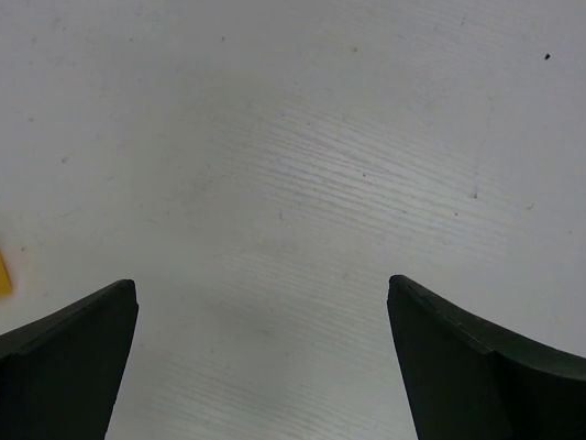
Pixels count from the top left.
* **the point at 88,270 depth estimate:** 27.5 cm
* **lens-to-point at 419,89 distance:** 28.9 cm
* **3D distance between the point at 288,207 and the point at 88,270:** 13.6 cm
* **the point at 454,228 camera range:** 28.6 cm
